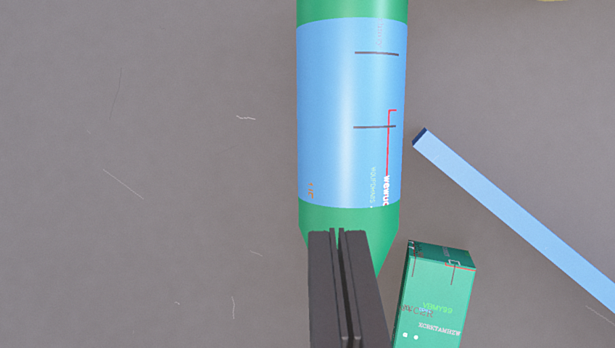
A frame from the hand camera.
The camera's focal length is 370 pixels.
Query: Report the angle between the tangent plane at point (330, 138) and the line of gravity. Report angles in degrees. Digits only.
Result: 78
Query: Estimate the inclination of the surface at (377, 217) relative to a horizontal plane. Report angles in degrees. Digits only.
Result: 39
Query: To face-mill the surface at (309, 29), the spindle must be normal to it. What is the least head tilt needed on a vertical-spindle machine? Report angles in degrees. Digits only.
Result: 36
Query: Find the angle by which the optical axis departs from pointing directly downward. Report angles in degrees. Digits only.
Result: 18
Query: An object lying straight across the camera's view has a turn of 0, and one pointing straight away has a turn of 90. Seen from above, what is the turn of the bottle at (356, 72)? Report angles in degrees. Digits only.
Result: 90
